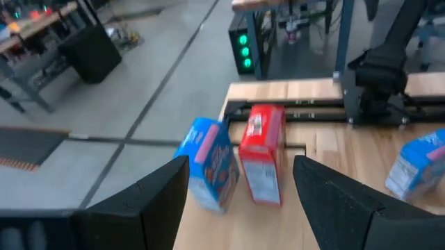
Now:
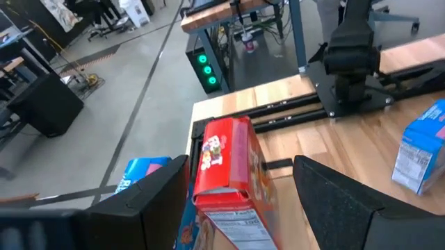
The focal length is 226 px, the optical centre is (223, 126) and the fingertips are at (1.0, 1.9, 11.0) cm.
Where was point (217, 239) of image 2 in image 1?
[239, 185]
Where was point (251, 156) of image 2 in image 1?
[279, 136]
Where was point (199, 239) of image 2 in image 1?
[227, 182]
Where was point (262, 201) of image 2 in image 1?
[279, 166]
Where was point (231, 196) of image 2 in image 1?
[264, 154]
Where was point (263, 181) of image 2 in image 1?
[283, 153]
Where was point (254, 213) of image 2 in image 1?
[274, 169]
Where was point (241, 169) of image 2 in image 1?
[274, 140]
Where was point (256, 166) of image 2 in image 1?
[280, 144]
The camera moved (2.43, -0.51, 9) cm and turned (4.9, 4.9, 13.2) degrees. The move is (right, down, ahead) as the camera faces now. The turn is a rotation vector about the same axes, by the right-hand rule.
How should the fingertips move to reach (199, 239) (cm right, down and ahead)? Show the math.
Match in image 1: (227, 182)
Lens distortion: small
Without the rotation = (227, 182) rotated by (-4.9, -4.9, -13.2) degrees = (223, 203)
Shift in y = 203 - 239 = -36 px
Pixels from centre = 203 - 126 = 77 px
Depth = (focal length · move down - pixels from centre · move ahead) / shift = (226 · (-0.51) - 77 · 9) / (-36) = (-115.26 - 693) / (-36) = -808.26 / (-36) = 22.5 cm
Right of the camera ≈ -2.5 cm
Down from the camera ≈ 11.4 cm
Offset = (right, down, depth) - fingertips = (-2.5, 11.4, 22.5) - (1.0, 1.9, 11.0) = (-3.5, 9.5, 11.5) cm
Would closing now pinch that exact spot? no
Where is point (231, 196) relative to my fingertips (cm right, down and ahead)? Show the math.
Match in image 1: (264, 154)
Lens distortion: small
Without the rotation = (264, 154) rotated by (-4.9, -4.9, -13.2) degrees = (252, 165)
Shift in y = 165 - 196 = -31 px
Pixels from centre = 165 - 126 = 39 px
Depth = (focal length · move down - pixels from centre · move ahead) / shift = (226 · (-0.51) - 39 · 9) / (-31) = (-115.26 - 351) / (-31) = -466.26 / (-31) = 15.0 cm
Right of the camera = (x - centre x) · depth / focal length = (231 - 223) · 15.0 / 226 = 0.5 cm
Down from the camera = (y - centre y) · depth / focal length = (196 - 126) · 15.0 / 226 = 4.6 cm
Offset = (right, down, depth) - fingertips = (0.5, 4.6, 15.0) - (1.0, 1.9, 11.0) = (-0.5, 2.7, 4.0) cm
Would closing now pinch that exact spot? no
